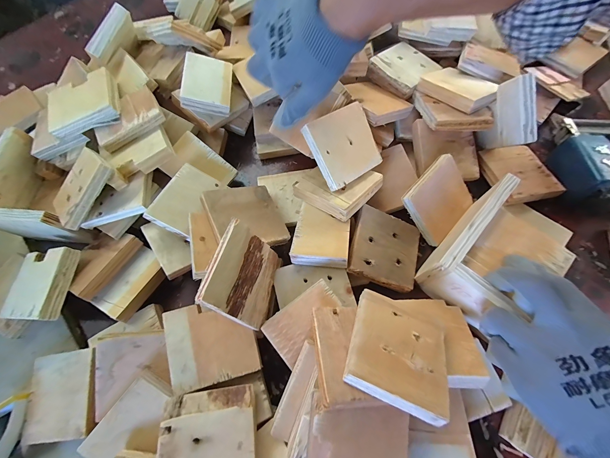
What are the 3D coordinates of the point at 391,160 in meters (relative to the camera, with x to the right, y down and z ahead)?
(0.126, -0.099, 0.377)

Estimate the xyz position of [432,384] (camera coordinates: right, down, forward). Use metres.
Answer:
(0.104, 0.126, 0.212)

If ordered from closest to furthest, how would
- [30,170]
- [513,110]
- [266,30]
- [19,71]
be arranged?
[266,30], [513,110], [30,170], [19,71]

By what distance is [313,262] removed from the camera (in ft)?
1.020

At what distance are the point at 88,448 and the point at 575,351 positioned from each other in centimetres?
44.0

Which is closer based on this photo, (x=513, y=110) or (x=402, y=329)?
(x=402, y=329)

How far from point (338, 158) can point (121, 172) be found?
290 millimetres

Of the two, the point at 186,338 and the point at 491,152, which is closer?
the point at 186,338

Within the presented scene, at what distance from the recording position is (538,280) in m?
0.212

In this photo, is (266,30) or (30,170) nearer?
(266,30)

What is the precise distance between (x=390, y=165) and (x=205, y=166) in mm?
268

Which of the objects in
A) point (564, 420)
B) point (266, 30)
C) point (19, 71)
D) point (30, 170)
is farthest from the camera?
point (19, 71)

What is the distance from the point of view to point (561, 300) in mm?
203

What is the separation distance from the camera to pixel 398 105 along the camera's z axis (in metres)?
0.375

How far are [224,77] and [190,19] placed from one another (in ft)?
0.891

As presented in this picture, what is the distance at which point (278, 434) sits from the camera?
24.8 centimetres

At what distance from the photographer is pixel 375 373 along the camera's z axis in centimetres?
20.8

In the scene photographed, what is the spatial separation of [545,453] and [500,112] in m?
0.378

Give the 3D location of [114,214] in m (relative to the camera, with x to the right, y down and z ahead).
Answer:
(-0.248, -0.019, 0.338)

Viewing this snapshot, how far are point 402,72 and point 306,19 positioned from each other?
0.229 m

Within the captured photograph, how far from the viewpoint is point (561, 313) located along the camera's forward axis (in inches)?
7.73

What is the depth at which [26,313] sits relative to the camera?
0.299 metres

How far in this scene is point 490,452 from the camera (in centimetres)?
27.2
